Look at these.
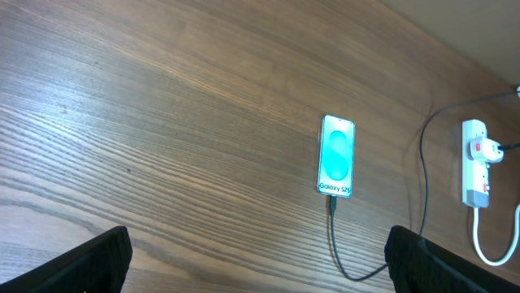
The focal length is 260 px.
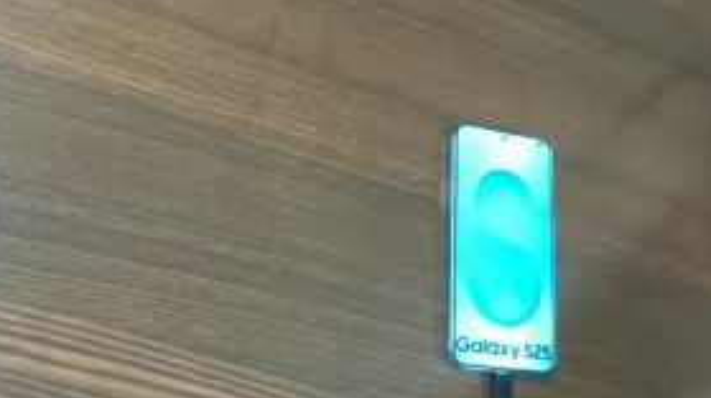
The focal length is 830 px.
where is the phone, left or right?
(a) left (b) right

b

